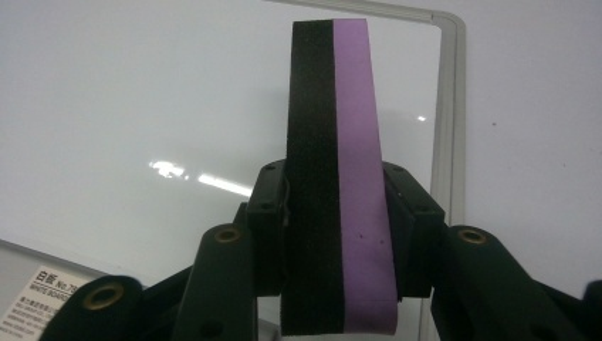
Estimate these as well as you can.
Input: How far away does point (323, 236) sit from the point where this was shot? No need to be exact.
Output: It's roughly 0.08 m from the lens.
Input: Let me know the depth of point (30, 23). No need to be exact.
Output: Roughly 0.25 m from the viewpoint.
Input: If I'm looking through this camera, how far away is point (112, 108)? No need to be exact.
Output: Around 0.20 m.
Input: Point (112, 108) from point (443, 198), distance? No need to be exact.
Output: About 0.21 m.
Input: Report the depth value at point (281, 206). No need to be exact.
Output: About 0.08 m from the camera.
